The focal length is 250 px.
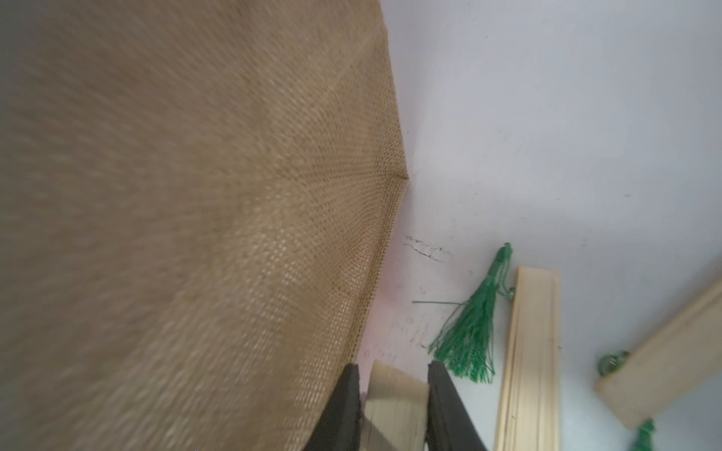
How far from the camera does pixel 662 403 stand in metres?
0.139

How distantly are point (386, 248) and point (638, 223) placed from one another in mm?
171

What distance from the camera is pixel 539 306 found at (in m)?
0.168

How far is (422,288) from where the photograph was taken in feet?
0.625

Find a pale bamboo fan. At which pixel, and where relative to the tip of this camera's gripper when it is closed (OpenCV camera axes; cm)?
(394, 398), offset (0.3, -0.7, -2.4)

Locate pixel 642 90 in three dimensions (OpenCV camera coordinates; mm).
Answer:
(218, -103, 198)

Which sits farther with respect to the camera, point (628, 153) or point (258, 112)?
point (628, 153)

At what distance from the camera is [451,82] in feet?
0.767

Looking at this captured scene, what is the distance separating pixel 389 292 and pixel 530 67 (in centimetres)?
21.8

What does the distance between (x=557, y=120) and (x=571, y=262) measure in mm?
108

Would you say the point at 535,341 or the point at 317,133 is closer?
the point at 317,133

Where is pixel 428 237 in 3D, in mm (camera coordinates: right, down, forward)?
(50, 5, 201)

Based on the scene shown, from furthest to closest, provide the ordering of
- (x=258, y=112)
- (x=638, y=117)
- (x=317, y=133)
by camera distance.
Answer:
(x=638, y=117) → (x=317, y=133) → (x=258, y=112)

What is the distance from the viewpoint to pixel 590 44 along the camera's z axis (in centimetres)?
21.5

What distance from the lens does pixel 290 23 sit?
0.073 metres

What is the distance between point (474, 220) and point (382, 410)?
160 mm

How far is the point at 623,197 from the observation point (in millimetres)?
177

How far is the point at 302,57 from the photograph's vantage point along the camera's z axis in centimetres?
7.8
